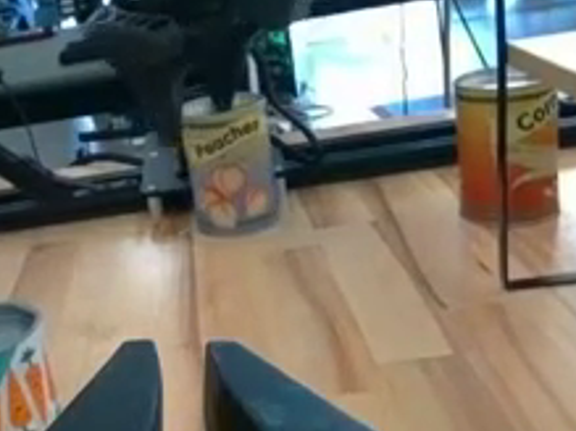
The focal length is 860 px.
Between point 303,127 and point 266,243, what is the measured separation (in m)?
0.172

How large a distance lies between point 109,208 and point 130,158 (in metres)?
0.109

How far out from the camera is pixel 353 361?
1.586 ft

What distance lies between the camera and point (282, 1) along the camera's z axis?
54.0 cm

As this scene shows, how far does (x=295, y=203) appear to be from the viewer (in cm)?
72.6

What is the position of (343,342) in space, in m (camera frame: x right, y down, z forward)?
(0.029, 0.073, 0.504)

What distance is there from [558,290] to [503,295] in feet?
0.101

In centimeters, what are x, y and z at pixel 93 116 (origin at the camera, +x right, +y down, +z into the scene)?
(-27.0, -13.7, 116.2)

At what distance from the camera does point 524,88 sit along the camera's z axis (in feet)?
1.982

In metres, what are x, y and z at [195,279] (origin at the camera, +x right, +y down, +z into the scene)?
(-0.066, 0.045, 0.600)

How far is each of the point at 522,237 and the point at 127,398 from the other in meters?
0.558

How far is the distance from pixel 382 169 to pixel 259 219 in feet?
0.513

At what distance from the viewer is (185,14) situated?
0.547 meters

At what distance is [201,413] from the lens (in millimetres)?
444

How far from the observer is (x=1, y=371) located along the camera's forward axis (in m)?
0.408

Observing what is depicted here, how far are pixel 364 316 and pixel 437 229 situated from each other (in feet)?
0.462

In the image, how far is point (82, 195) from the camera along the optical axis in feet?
2.447

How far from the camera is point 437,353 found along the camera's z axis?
0.484 meters
